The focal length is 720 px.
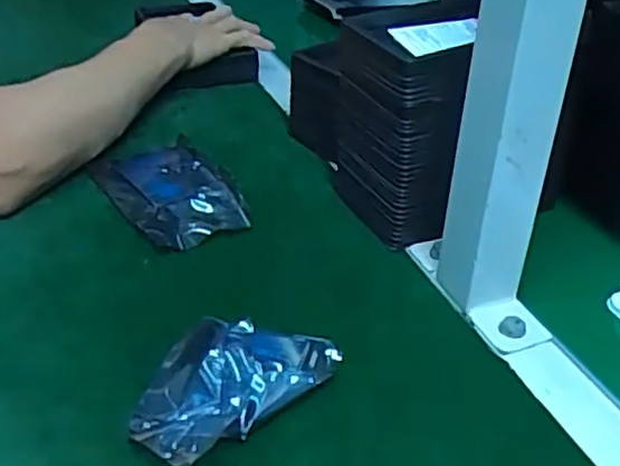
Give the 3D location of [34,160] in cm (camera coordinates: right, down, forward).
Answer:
(-19.0, -5.1, 51.5)

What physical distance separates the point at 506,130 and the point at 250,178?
26.3 cm

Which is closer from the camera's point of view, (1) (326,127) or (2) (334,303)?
(2) (334,303)

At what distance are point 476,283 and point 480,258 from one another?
0.018 metres

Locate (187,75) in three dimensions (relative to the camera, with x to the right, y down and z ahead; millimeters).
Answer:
(-119, -154, 705)

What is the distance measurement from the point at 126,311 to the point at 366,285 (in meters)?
0.155

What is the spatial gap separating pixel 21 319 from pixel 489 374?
0.920 ft

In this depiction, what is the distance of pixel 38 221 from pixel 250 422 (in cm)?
25.0

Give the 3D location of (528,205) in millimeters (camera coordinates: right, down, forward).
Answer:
(134, -17, 429)

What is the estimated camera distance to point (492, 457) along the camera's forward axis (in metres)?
0.372

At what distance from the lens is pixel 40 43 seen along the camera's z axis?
97.4cm

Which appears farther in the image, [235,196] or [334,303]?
[235,196]

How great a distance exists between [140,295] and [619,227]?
385 mm

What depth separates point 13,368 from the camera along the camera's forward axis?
40.4 centimetres

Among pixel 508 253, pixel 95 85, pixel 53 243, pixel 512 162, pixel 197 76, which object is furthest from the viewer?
pixel 197 76

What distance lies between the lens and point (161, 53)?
0.640m

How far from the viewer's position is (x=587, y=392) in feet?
1.347

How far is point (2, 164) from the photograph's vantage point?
0.504 metres

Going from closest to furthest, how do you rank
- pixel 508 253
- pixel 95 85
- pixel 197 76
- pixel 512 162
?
pixel 512 162
pixel 508 253
pixel 95 85
pixel 197 76

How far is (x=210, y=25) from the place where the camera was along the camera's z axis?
74.4 centimetres

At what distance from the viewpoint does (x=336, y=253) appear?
519mm

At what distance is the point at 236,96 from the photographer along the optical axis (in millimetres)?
738

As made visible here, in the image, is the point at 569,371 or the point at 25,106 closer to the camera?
the point at 569,371
